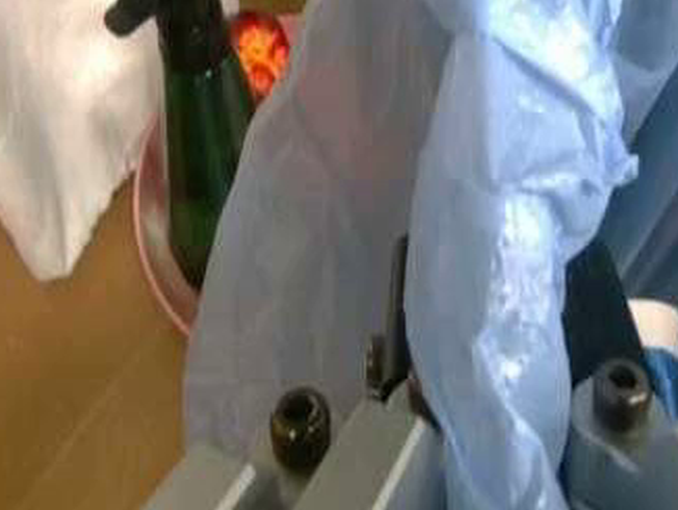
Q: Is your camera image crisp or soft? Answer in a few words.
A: Soft and somewhat blurry.
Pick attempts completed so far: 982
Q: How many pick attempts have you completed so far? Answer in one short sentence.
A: I have completed 982 pick attempts so far.
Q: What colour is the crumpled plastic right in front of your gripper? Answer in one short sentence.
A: The crumpled plastic is light blue.
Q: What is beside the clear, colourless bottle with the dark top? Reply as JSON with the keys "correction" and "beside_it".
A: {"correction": "The bottle with the dark top is green, not colourless.", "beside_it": "a bright orange-red object"}
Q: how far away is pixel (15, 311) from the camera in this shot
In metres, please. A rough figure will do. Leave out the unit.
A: 0.48
